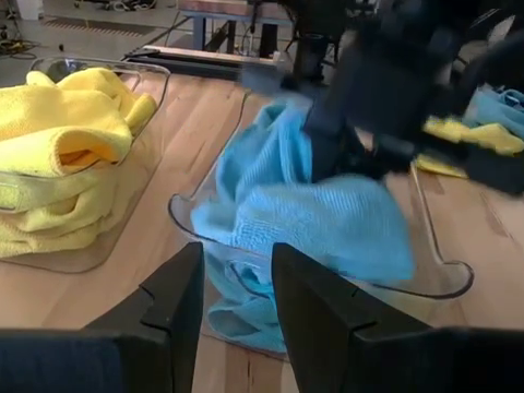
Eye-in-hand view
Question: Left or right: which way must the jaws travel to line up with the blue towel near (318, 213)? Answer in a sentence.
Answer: Relative to my fingers, the blue towel near (318, 213) is on my right.

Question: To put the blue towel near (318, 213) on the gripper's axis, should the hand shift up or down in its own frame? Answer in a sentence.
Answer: In the gripper's own frame, the vertical direction toward the blue towel near (318, 213) is down.

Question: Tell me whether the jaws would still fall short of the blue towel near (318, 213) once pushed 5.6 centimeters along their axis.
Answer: Yes

